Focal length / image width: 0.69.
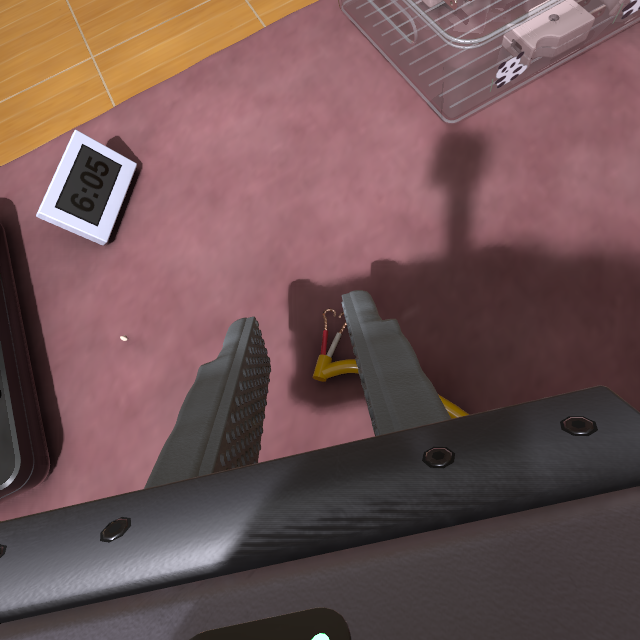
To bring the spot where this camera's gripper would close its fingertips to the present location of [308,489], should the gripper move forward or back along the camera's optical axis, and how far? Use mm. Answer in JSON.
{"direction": "back", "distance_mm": 119}

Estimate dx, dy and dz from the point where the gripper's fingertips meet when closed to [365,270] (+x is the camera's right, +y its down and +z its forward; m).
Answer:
(0.032, -0.033, 0.068)

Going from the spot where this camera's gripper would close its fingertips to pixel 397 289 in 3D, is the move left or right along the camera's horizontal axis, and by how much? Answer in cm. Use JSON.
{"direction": "right", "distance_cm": 4.9}

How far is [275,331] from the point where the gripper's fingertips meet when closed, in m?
0.066

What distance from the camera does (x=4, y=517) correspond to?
23.3 centimetres

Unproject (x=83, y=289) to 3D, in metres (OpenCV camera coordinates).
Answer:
(-0.145, -0.019, 0.275)

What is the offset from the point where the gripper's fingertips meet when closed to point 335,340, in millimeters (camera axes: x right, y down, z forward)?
(14, 6, 52)

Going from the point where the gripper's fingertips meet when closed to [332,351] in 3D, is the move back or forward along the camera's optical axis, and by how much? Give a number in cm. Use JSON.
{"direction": "forward", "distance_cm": 5.0}

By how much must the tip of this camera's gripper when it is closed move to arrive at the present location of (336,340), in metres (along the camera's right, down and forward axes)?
(0.015, 0.006, 0.052)

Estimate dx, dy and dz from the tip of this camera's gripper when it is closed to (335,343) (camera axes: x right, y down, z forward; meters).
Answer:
(0.014, 0.008, 0.052)

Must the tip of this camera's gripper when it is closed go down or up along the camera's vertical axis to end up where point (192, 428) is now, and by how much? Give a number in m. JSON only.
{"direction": "down", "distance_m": 0.022}

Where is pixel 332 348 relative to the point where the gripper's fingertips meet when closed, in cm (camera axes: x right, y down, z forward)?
(1.3, 1.0, 5.1)

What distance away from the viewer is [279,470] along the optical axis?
72 millimetres

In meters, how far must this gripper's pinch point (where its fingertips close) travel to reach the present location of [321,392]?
0.058

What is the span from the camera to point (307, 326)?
24.7 centimetres

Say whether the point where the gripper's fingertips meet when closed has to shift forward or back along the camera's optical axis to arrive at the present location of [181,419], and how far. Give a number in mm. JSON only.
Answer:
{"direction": "back", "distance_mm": 68}

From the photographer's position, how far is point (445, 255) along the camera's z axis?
9.87 inches
